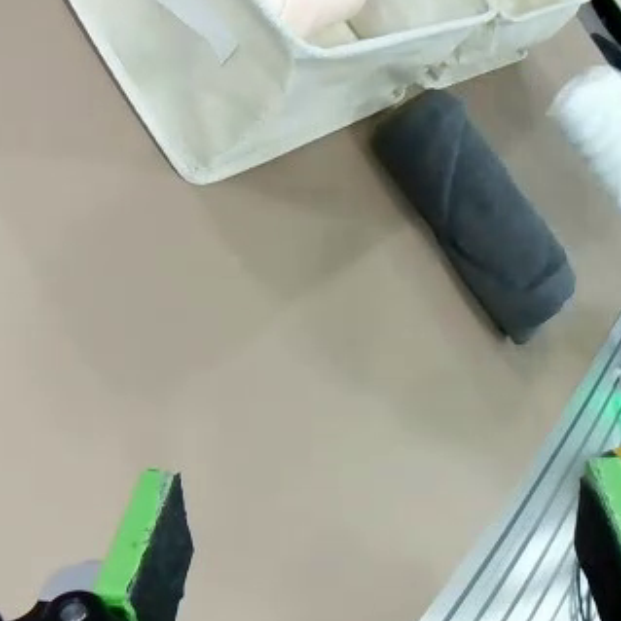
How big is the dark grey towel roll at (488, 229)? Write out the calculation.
True size ≈ 20.7 cm
Edge pixels: (403, 107), (550, 318)
Size in pixels = √((550 − 403)² + (318 − 107)²) = 257 px
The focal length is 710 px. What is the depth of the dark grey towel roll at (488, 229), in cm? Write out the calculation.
Depth = focal length × true size / size in pixels = 710 × 20.7 / 257 = 57.2 cm
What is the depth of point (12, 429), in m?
0.31
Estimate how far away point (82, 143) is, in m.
0.40
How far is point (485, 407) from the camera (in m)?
0.55
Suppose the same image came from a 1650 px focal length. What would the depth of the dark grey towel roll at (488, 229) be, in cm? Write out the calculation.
Depth = focal length × true size / size in pixels = 1650 × 20.7 / 257 = 132.9 cm
